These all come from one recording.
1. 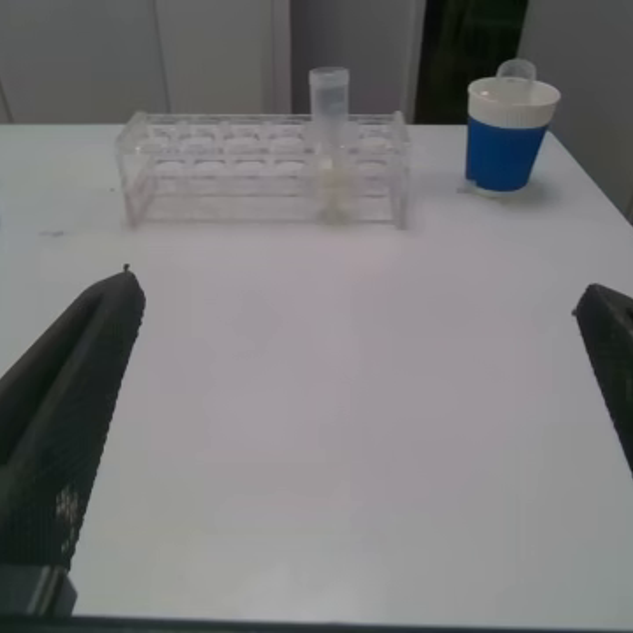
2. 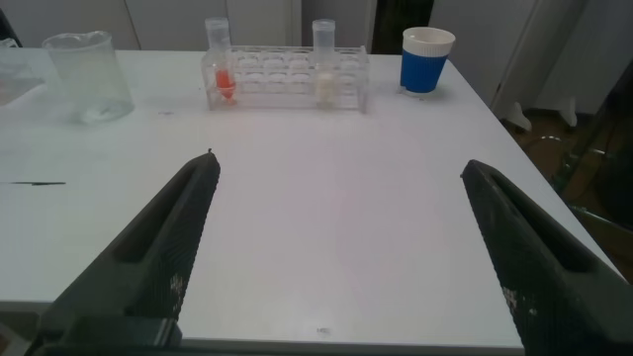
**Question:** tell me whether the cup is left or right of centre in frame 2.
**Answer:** Right.

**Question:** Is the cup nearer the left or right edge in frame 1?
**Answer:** Right.

